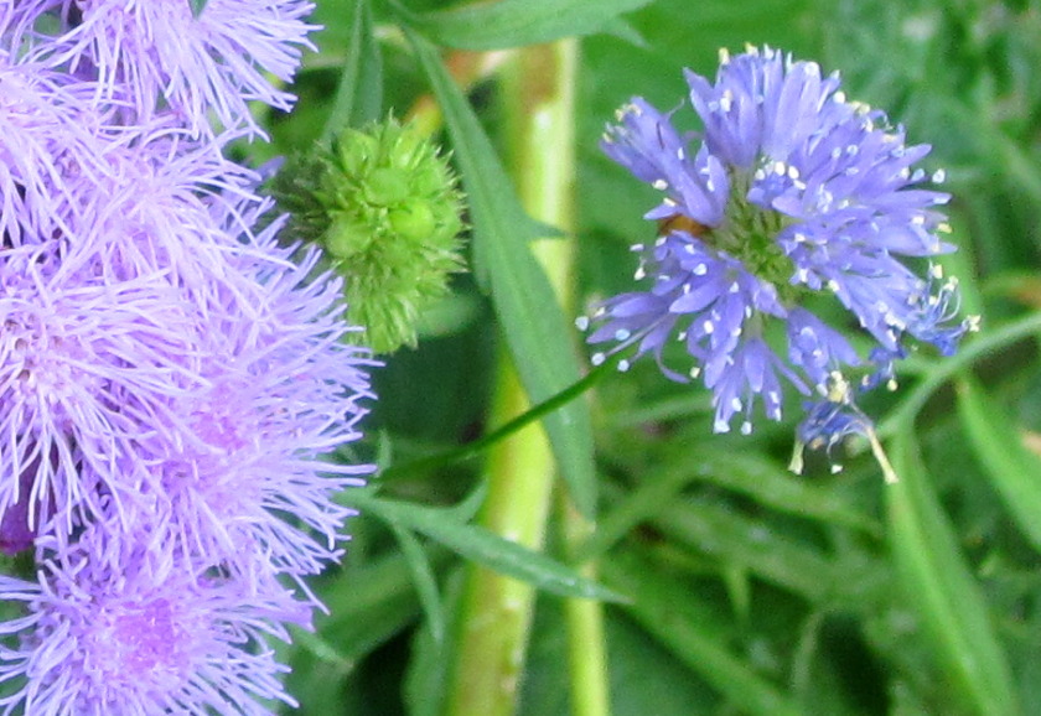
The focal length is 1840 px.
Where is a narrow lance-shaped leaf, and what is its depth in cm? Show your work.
Location: (517, 283)
Edges: (413, 34), (591, 513)
Size in the image = sqrt((591 - 413)^2 + (513 - 34)^2) = 511 px
Physical size ≈ 3.8 cm
Depth = focal length * physical size / size in the image = 1840 * 3.8 / 511 = 13.7 cm
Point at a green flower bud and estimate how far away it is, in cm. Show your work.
Location: (378, 223)
Edges: (348, 129), (413, 344)
Size in the image = sqrt((413 - 348)^2 + (344 - 129)^2) = 225 px
Physical size ≈ 1.5 cm
Depth = focal length * physical size / size in the image = 1840 * 1.5 / 225 = 12.3 cm
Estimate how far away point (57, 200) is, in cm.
11.4
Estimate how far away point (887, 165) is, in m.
0.12
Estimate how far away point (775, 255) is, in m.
0.12
